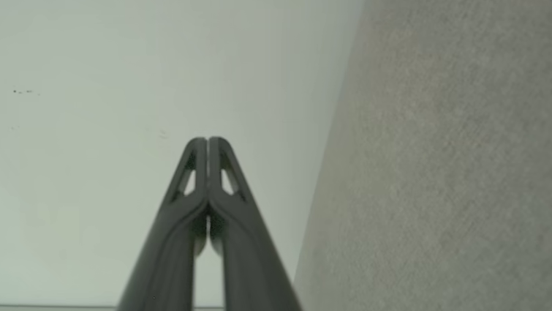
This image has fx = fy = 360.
Camera distance of pixel (367, 238)?
(A) 333 mm
(B) 178 mm
(C) 621 mm
(D) 1160 mm
Answer:
(A) 333 mm
Is it more than 790 mm from the camera to pixel (164, 9)?
(A) No
(B) Yes
Answer:
(A) No
How far off is pixel (425, 191) from whoever took this picture?
(A) 242 mm
(B) 119 mm
Answer:
(A) 242 mm
Report the point-to-point distance between pixel (140, 129) and pixel (243, 82).
(A) 205 mm
(B) 361 mm
Answer:
(A) 205 mm
